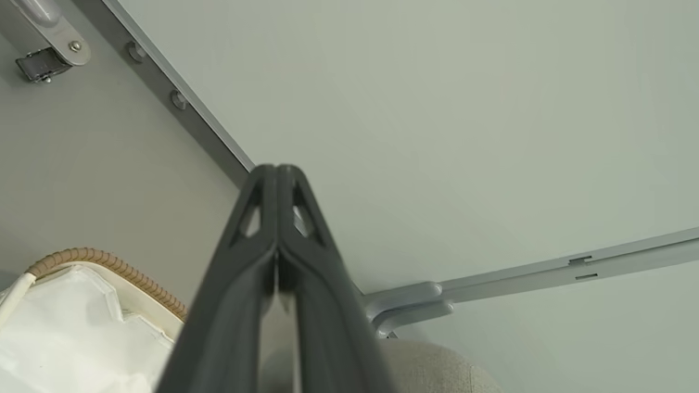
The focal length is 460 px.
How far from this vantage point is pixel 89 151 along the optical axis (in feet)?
1.825

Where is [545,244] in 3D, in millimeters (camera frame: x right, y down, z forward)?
(326, 77, 842)

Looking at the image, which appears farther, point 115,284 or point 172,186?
point 172,186

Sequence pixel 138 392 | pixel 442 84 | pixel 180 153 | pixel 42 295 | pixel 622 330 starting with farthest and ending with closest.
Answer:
pixel 622 330 > pixel 180 153 > pixel 442 84 > pixel 138 392 > pixel 42 295

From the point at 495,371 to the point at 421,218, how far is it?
0.532 m

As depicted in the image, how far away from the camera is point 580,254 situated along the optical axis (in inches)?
33.70

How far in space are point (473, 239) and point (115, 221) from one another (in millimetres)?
592

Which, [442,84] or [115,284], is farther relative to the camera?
[442,84]

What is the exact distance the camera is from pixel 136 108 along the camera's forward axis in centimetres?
65.5

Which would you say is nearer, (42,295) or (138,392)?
(42,295)

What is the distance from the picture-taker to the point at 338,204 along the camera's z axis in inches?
32.06

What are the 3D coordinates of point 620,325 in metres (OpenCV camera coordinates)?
(0.511, 0.243, 0.984)

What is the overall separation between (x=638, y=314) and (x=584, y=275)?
0.158 m

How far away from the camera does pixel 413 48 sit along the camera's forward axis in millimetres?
599

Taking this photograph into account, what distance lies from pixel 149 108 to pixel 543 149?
1.945 feet

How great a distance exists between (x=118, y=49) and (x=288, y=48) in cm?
28.4

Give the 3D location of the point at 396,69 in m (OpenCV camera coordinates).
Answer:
(0.064, -0.172, 0.622)

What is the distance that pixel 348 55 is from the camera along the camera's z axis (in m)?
0.609

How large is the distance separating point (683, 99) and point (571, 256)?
1.064 ft

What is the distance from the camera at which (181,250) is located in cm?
66.4

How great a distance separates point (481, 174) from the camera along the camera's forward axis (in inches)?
29.23

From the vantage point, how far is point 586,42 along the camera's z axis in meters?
0.581

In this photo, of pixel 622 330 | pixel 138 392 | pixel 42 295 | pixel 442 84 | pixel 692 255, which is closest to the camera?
pixel 42 295
